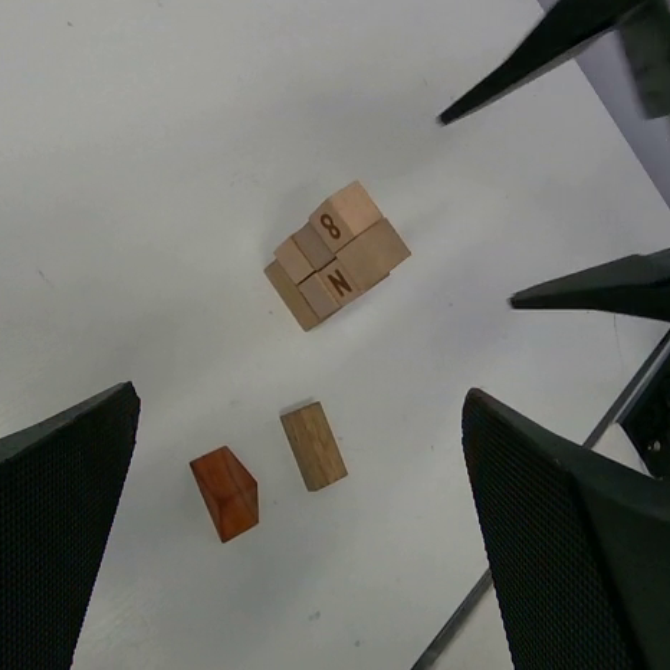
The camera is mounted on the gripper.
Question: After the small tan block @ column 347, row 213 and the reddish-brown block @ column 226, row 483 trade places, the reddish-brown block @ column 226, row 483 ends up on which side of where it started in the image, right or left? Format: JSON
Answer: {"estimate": "right"}

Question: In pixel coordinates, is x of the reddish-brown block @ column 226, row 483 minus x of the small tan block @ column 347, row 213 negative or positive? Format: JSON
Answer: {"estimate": "negative"}

